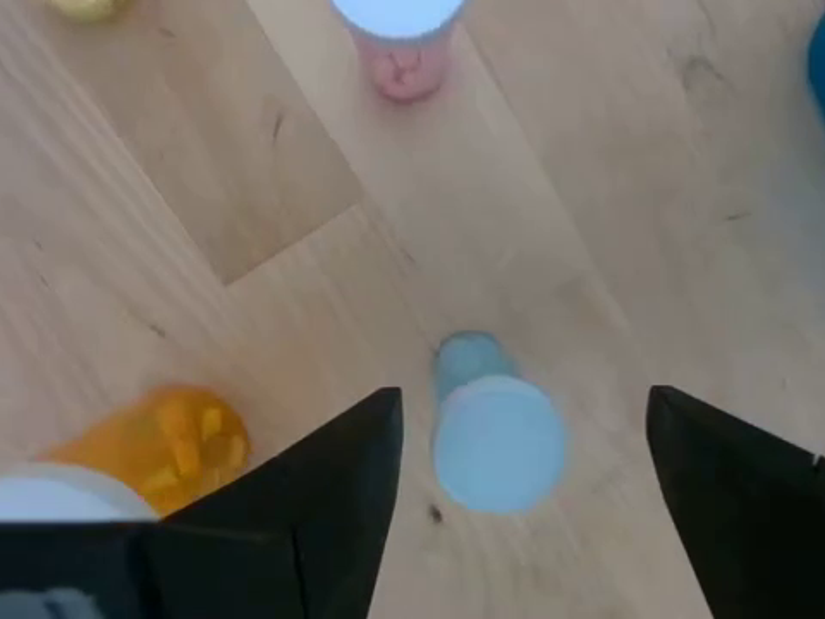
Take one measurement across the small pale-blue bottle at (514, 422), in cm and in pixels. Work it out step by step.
Physical span: about 2.4 cm
Edge pixels: (437, 422), (562, 422)
Span in the image = 562 - 437 = 125 px
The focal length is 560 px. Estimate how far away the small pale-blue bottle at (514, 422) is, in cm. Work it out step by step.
Depth = focal length * physical span / span in the image = 560 * 2.4 / 125 = 10.8 cm
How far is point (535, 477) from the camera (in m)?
0.11
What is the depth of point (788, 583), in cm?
6.6
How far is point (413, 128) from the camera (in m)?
0.15
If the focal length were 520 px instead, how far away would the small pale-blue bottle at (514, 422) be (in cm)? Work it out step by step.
Depth = focal length * physical span / span in the image = 520 * 2.4 / 125 = 10.0 cm
